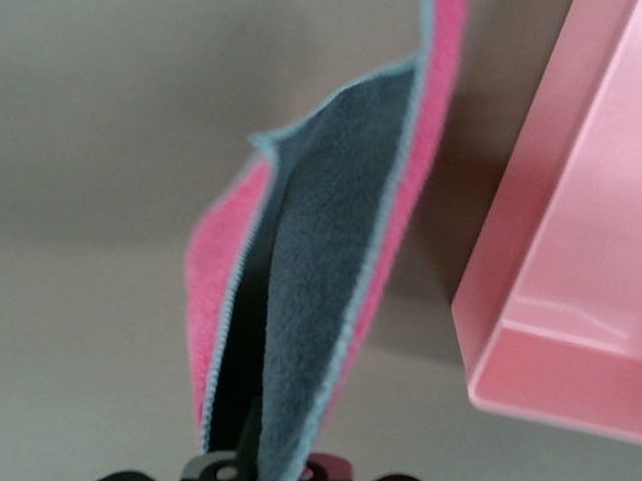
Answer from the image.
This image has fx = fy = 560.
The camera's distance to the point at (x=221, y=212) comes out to 39.6 cm.
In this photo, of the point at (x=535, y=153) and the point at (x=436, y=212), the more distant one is the point at (x=436, y=212).
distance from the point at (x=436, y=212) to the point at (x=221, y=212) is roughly 15.8 cm
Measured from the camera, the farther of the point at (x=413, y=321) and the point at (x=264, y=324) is the point at (x=413, y=321).
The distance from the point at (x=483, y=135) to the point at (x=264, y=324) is 28.2 cm.
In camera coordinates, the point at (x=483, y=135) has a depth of 39.3 cm.
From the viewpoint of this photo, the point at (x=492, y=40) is 36.8 cm away.
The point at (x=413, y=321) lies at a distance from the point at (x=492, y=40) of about 21.9 cm.
